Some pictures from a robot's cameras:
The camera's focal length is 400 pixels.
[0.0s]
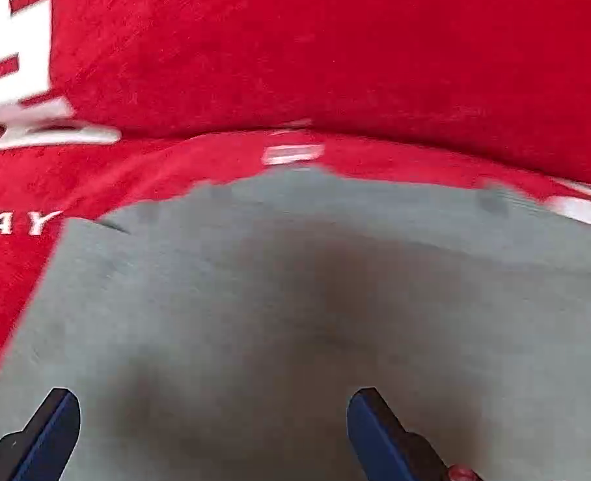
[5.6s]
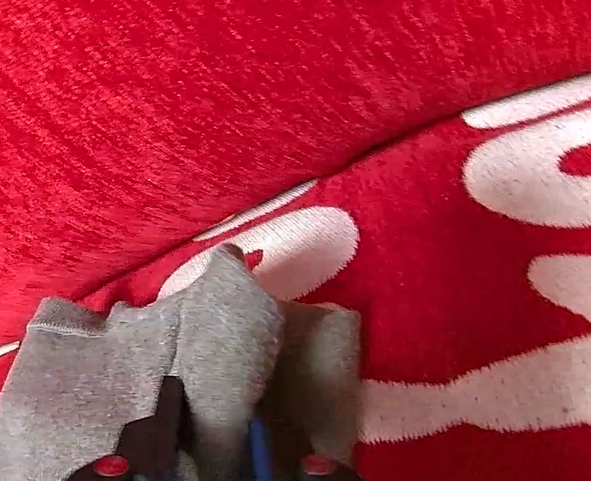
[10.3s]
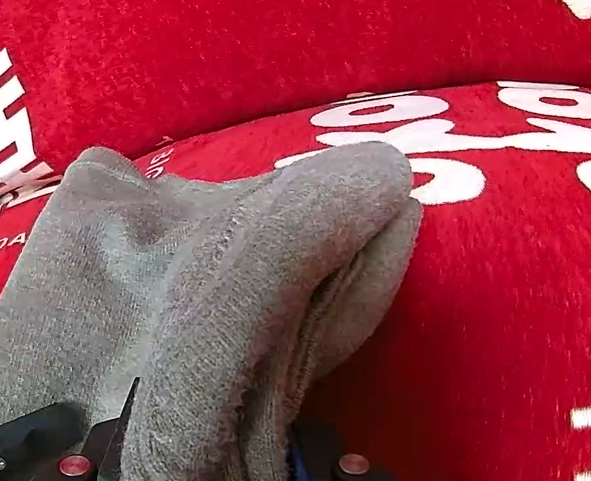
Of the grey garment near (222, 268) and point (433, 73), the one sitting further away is point (433, 73).
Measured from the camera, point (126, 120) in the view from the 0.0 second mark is 31.4 centimetres away.
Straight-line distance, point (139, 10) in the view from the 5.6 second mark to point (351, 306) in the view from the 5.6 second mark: 14.0 centimetres.
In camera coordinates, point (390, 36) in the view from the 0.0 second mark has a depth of 20.5 centimetres.
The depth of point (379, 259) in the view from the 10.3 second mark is 14.4 centimetres.
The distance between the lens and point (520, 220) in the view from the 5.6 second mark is 13.7 centimetres.
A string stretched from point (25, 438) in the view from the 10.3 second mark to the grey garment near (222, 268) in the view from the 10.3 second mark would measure 9.6 centimetres.
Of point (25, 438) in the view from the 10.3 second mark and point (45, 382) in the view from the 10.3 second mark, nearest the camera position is point (25, 438) in the view from the 10.3 second mark.
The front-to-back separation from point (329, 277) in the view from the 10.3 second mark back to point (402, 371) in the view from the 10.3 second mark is 4.5 centimetres.
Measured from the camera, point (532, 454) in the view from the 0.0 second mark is 13.1 centimetres away.
